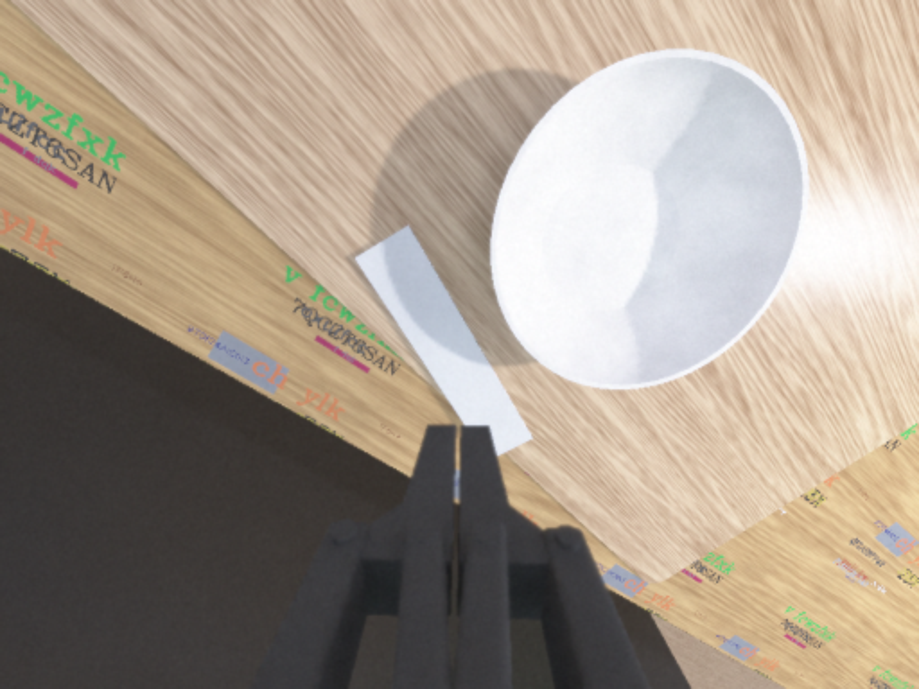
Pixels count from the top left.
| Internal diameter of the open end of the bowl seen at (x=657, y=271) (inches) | 5.6 |
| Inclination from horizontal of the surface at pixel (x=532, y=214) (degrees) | 39 |
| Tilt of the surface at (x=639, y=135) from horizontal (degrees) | 39 |
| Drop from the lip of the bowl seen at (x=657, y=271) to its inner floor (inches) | 1.4 |
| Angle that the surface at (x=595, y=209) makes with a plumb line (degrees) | 90 |
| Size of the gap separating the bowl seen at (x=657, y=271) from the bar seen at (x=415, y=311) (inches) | 1.3 |
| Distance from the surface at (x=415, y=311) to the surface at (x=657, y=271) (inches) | 5.6 |
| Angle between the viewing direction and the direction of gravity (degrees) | 20 |
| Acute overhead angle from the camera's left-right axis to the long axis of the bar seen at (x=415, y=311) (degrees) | 61 |
